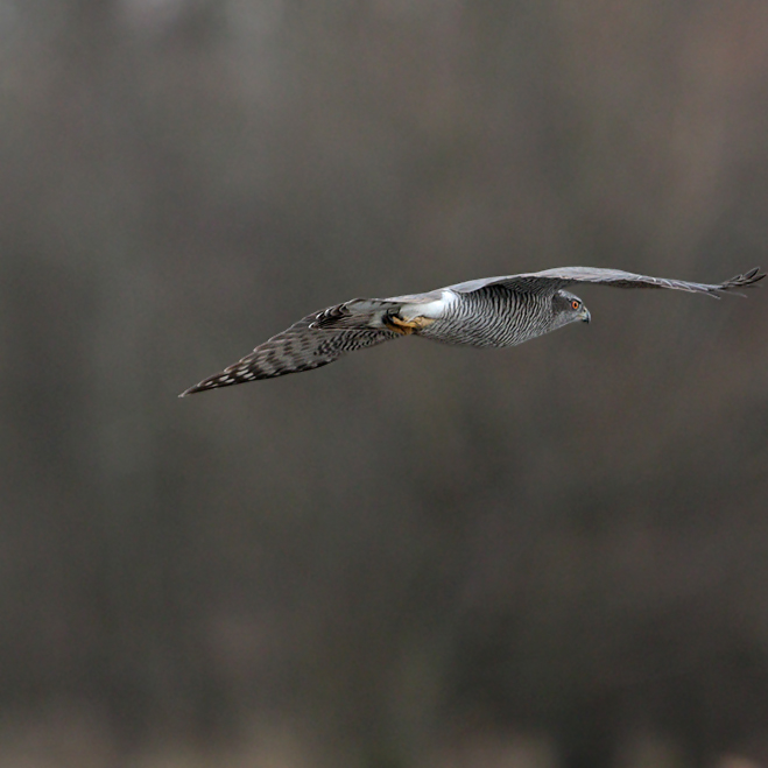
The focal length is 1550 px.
spatial distance the bird of prey at (448, 317) to pixel (464, 302): 0.03 m
viewer distance to the bird of prey: 2.08 m
pixel (464, 302) distance from lens: 2.10 m
